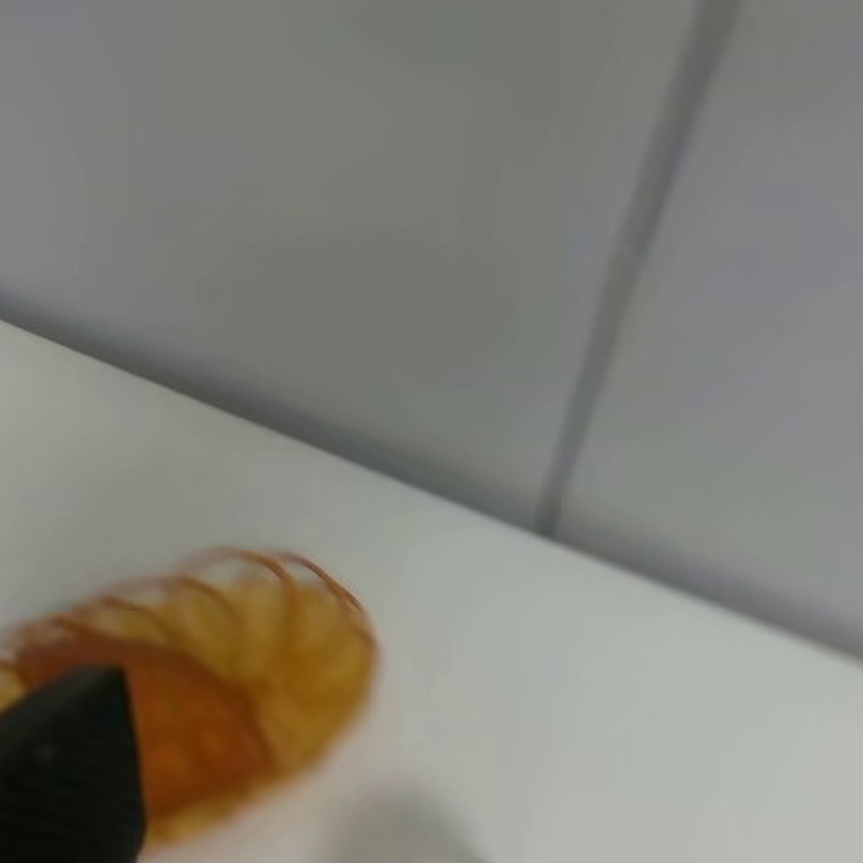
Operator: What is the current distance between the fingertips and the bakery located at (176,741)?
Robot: Around 41.5 cm to the bakery located at (176,741).
